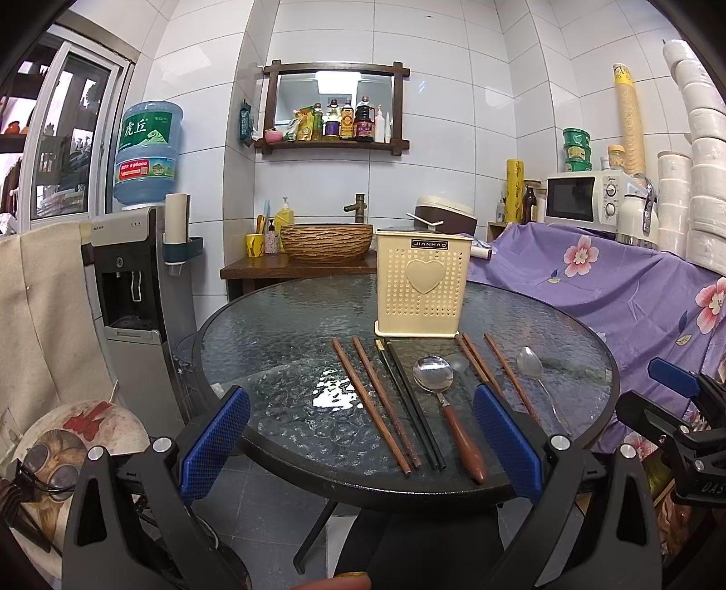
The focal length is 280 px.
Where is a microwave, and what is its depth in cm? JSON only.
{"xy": [586, 200], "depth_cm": 78.8}
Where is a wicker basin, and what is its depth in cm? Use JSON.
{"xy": [327, 243], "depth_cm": 99.7}
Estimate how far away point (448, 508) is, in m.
0.160
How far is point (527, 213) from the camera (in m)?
1.124
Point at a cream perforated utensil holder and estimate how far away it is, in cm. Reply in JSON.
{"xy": [423, 289], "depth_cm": 40.5}
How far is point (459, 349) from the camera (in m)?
0.394
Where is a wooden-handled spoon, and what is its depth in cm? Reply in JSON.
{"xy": [438, 386], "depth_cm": 28.6}
